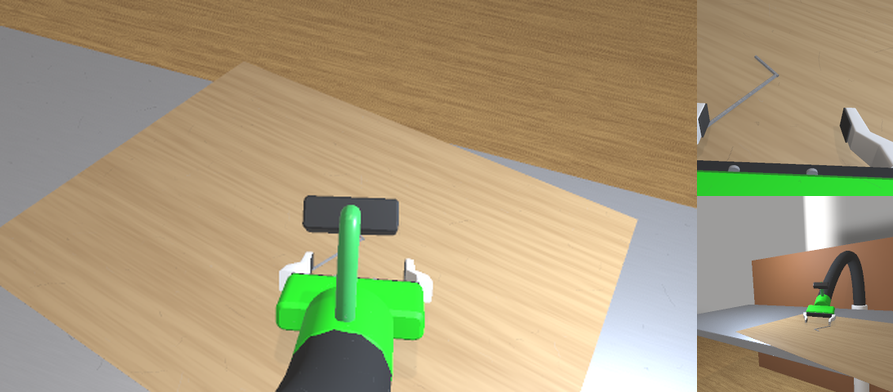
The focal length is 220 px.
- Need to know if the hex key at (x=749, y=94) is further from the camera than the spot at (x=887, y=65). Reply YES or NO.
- NO.
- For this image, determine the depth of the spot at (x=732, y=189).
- 8.7 centimetres.
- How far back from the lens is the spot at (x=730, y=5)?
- 22.3 centimetres.
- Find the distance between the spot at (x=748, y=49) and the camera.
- 19.5 centimetres.
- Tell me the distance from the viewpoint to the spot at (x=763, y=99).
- 17.1 centimetres.
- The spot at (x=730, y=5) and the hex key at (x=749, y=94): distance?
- 11.4 centimetres.
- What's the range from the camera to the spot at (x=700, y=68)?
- 17.7 centimetres.
